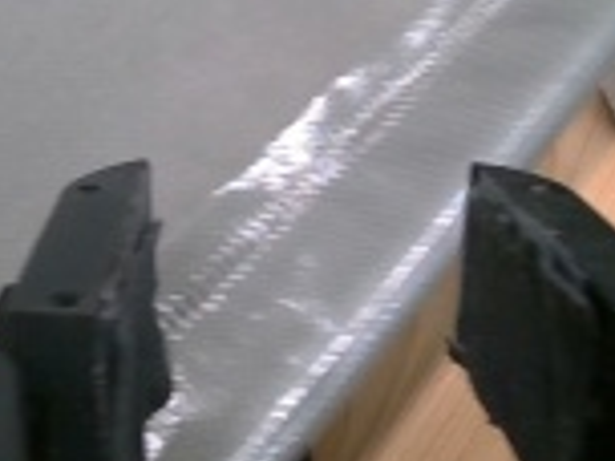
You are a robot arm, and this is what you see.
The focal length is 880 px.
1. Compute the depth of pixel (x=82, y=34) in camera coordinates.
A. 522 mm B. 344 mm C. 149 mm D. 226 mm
C
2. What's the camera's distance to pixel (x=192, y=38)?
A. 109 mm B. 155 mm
B
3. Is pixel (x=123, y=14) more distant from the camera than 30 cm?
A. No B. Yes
A
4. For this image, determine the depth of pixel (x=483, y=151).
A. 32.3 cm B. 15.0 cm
B
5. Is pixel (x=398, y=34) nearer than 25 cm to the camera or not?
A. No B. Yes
B
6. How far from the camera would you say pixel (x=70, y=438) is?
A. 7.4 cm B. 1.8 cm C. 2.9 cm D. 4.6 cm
A
